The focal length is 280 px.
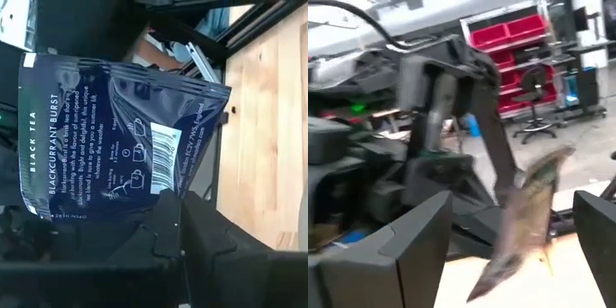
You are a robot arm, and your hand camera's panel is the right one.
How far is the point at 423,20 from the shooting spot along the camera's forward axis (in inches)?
176.50

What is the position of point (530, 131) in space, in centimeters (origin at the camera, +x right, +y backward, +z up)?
(94.9, -372.7, 31.1)

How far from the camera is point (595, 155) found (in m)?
2.734

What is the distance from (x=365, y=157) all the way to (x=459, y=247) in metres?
0.084

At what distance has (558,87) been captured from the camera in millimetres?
3880

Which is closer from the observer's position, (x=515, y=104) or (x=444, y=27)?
(x=515, y=104)

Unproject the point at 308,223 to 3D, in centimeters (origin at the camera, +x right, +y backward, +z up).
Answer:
(-7.9, -15.0, -3.6)

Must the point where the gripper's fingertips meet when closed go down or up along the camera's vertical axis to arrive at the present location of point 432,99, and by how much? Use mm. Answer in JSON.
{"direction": "up", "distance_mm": 55}

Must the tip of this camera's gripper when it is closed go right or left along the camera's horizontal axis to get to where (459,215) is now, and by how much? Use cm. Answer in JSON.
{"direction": "left", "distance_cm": 2.2}

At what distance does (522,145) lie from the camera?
11.768 ft

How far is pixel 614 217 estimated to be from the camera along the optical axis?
0.075m

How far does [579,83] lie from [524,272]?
11.733 feet

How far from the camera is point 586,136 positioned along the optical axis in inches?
127.82

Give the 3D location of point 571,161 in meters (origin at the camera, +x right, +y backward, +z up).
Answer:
(1.136, -2.779, -0.075)

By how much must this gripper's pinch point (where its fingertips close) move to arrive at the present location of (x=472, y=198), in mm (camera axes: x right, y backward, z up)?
(-13, -78, -10)

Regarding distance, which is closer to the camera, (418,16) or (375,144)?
(375,144)

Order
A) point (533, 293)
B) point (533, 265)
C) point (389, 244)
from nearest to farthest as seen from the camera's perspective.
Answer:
point (389, 244) < point (533, 293) < point (533, 265)

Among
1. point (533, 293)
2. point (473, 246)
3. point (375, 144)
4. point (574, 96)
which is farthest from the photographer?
point (574, 96)

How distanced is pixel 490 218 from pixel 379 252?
11.1cm

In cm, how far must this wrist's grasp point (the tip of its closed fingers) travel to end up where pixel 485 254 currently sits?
6.8

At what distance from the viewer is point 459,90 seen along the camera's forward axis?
0.672ft

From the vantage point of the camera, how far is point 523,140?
3722mm

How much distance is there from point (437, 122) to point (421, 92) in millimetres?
23

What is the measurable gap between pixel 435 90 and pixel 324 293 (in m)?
0.156

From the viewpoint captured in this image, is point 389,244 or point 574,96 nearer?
point 389,244

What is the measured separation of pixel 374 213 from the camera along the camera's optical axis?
0.187 metres

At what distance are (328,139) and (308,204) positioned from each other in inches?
1.40
